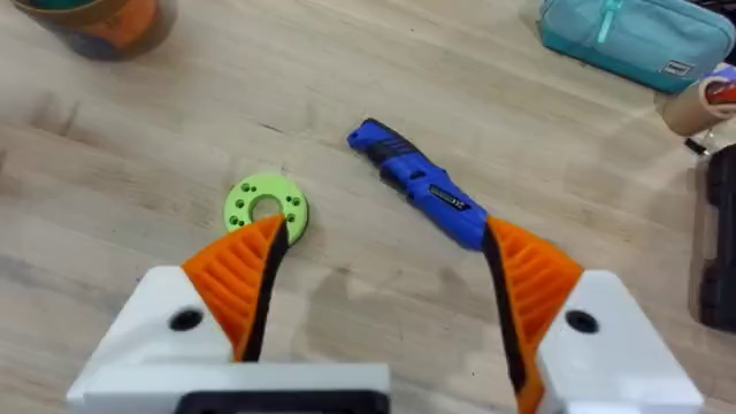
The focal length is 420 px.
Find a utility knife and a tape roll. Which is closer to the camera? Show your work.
Utility knife: pixel (420, 183), depth ≈ 45.0 cm
Tape roll: pixel (702, 104), depth ≈ 51.3 cm
Comparison: 45.0 < 51.3
Answer: utility knife
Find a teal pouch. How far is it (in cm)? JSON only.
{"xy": [633, 33], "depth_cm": 51.8}
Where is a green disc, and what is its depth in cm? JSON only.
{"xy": [265, 207], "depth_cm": 47.3}
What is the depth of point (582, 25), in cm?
52.5
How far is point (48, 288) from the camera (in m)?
0.43
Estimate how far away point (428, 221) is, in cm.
49.6
